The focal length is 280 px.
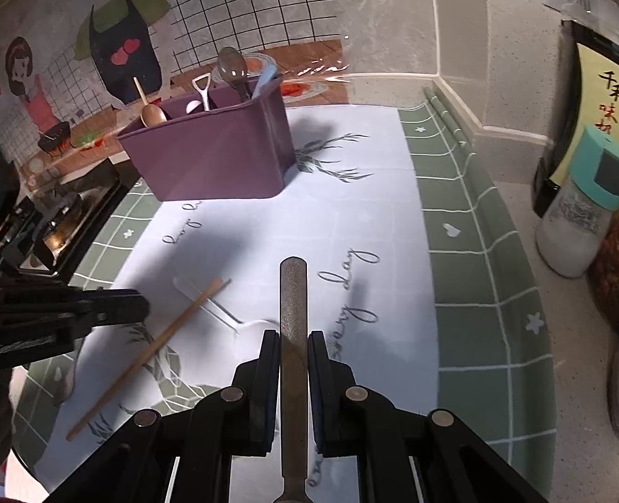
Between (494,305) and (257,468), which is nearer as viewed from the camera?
(257,468)

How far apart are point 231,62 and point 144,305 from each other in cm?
25.0

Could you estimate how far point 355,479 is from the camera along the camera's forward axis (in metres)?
0.116

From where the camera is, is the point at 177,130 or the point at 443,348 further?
the point at 177,130

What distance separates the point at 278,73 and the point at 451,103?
0.207m

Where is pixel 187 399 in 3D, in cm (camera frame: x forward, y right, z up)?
(16.0, -8.2, -10.0)

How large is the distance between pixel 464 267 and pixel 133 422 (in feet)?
0.717

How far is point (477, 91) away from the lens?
224 millimetres

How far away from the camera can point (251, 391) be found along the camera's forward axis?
79mm

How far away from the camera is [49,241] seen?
0.989ft

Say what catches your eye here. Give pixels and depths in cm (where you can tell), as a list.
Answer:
- gas stove (55, 226): 30.3 cm
- metal spoon (293, 304): 11.9 cm
- teal lid (592, 168)
- dark sauce bottle (594, 106)

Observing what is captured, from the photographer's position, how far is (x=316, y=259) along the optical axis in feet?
0.731

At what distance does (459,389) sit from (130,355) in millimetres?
242

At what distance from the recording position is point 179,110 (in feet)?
0.964

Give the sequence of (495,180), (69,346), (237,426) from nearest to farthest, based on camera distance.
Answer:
(237,426) < (69,346) < (495,180)

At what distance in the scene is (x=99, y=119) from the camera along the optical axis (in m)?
0.477

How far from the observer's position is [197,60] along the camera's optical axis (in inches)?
15.10

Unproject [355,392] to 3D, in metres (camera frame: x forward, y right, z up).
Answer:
(0.076, 0.014, -0.042)
